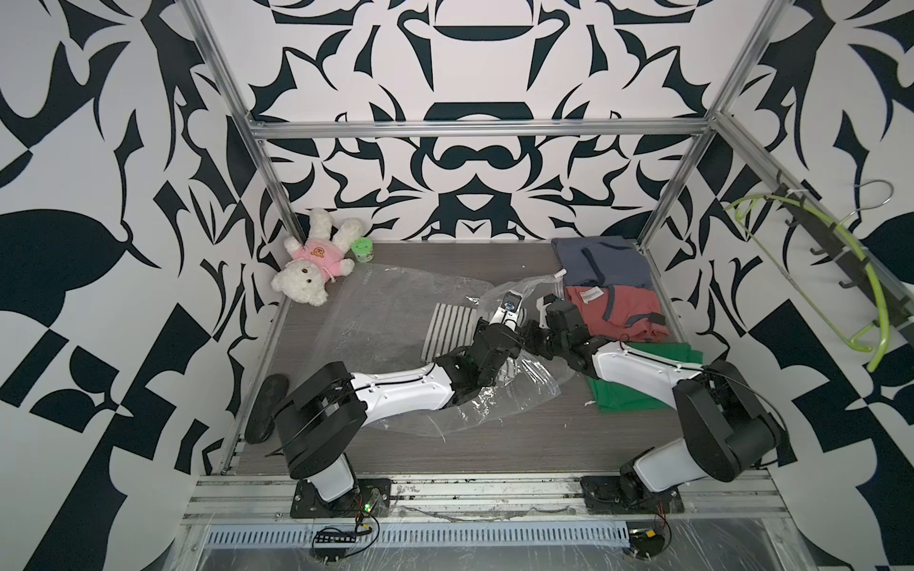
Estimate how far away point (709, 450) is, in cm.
45.7
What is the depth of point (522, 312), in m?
0.969
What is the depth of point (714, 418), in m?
0.453
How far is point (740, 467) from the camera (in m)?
0.439
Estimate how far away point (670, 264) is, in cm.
114.0
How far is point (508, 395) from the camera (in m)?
0.765
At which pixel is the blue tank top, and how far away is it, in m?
(597, 260), 1.149 m
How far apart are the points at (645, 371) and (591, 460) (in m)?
0.366
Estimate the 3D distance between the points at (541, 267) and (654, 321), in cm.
35.4
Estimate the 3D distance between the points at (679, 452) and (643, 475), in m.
0.136
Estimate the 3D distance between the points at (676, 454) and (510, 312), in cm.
33.7
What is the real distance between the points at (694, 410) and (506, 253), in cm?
78.8
